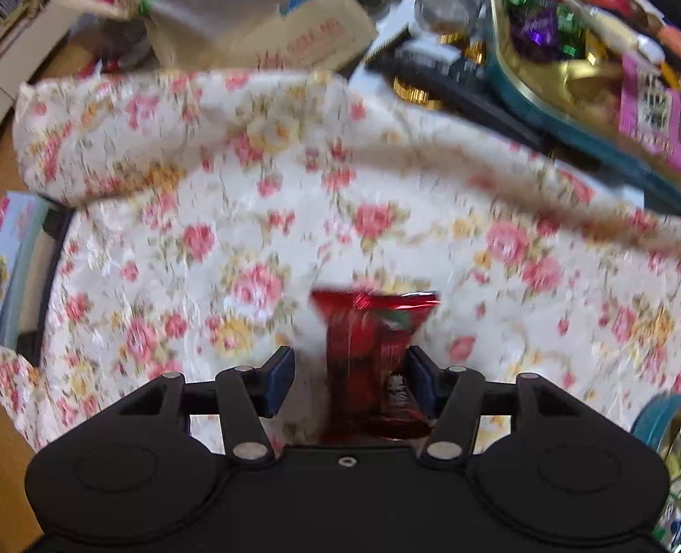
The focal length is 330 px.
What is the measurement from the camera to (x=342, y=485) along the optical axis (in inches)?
2.03

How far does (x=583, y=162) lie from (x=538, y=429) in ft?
0.667

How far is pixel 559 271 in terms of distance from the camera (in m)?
0.174

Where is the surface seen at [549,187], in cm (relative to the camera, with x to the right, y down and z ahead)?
(11.2, -4.8, 14.8)

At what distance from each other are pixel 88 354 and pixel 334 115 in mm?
242

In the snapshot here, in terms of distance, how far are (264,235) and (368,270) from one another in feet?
0.221

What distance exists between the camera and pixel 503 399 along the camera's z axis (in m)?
0.087

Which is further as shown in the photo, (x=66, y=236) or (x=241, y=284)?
(x=66, y=236)

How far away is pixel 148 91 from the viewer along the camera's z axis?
0.151m

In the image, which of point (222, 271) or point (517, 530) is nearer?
point (517, 530)

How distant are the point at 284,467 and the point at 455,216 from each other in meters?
0.172

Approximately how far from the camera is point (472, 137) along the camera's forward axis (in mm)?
151

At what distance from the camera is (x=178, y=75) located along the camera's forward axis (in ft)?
0.495

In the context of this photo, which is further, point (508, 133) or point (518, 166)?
point (508, 133)

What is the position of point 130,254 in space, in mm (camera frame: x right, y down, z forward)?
(-153, -16, 204)

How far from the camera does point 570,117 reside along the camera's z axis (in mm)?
139

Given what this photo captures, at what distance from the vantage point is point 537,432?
5.8cm

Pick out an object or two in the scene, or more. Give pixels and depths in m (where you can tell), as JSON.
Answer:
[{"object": "shiny red foil snack packet", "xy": [372, 342]}, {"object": "flowered cloth", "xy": [178, 201], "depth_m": 0.211}]
